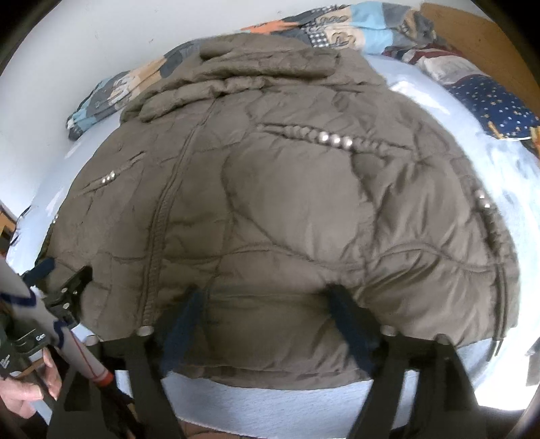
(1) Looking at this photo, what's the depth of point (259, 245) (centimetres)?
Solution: ~11.7cm
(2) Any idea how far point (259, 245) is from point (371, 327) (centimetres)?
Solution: ~7.3cm
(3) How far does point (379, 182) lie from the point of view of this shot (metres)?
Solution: ~0.114m
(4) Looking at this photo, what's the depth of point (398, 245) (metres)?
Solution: ~0.097m
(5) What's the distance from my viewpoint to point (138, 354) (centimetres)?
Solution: ~5.4cm
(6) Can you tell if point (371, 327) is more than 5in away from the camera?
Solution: No
